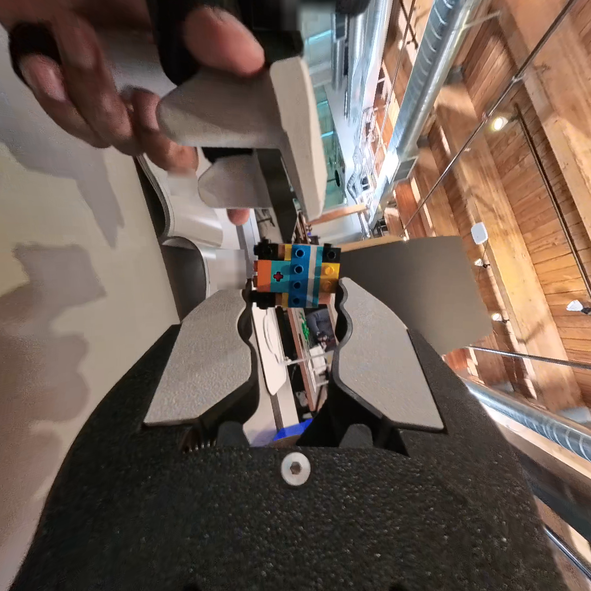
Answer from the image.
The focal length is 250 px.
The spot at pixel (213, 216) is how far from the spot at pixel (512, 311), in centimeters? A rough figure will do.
Estimated: 384 centimeters.
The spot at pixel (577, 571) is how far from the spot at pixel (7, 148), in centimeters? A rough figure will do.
Estimated: 630 centimeters.
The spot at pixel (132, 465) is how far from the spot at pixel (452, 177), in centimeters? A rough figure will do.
Estimated: 533 centimeters.
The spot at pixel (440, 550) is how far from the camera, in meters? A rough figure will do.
Somewhere near 0.04 meters.
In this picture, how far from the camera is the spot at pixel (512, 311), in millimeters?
Depth: 3015 millimeters.
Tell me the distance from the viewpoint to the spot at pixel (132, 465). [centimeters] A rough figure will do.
The camera is 5 centimeters from the spot at pixel (132, 465).
